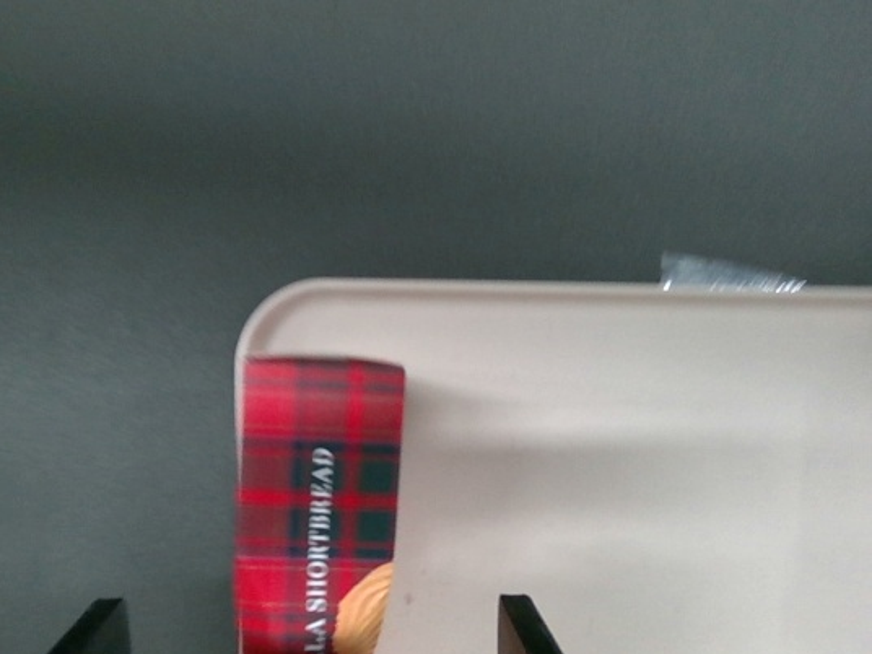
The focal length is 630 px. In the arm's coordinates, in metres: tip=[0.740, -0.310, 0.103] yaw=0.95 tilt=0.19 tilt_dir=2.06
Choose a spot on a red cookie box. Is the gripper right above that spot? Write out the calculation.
Red cookie box: pixel (319, 537)
Spot straight below the gripper: (309, 600)
Gap right in the image ~ 0.004 m
Gap up in the image ~ 0.019 m
Image right, in the arm's axes = (cos(yaw), sin(yaw)) = (cos(0.95), sin(0.95)) = (0.582, 0.813)
Image up, in the arm's axes = (-sin(yaw), cos(yaw)) = (-0.813, 0.582)
Move = gap right * image right + gap up * image up = 0.004 * (0.582, 0.813) + 0.019 * (-0.813, 0.582) = (-0.013, 0.014) m
Target = tip + move = (0.740, -0.310) + (-0.013, 0.014) = (0.727, -0.296) m
Length of the move = sqrt((-0.013)**2 + 0.014**2) = 0.019 m
Lined up (within 0.02 m)? 0.019 < 0.02, so yes
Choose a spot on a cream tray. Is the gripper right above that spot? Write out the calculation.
Cream tray: pixel (612, 487)
Spot straight below the gripper: (309, 600)
Gap right in the image ~ 0.132 m
Gap up in the image ~ 0.013 m
Image right, in the arm's axes = (cos(yaw), sin(yaw)) = (cos(0.95), sin(0.95)) = (0.582, 0.813)
Image up, in the arm's axes = (-sin(yaw), cos(yaw)) = (-0.813, 0.582)
Move = gap right * image right + gap up * image up = 0.132 * (0.582, 0.813) + 0.013 * (-0.813, 0.582) = (0.066, 0.115) m
Target = tip + move = (0.740, -0.310) + (0.066, 0.115) = (0.806, -0.195) m
Length of the move = sqrt(0.066**2 + 0.115**2) = 0.133 m
Lined up (within 0.02 m)? 0.133 >= 0.02, so no
